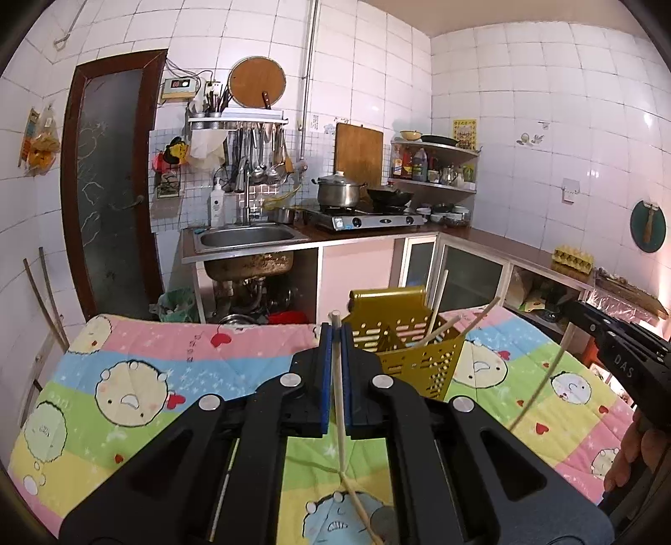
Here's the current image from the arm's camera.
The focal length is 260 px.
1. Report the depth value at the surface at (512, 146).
1525 millimetres.
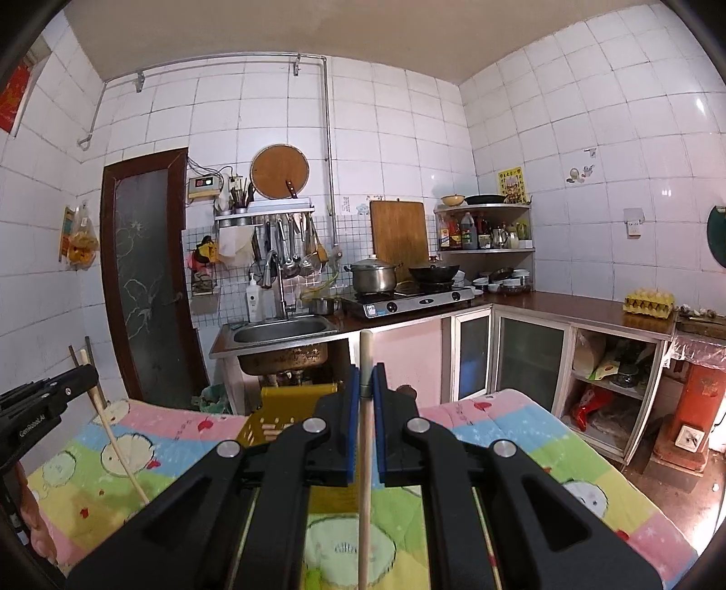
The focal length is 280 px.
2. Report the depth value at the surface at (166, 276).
1398 millimetres.
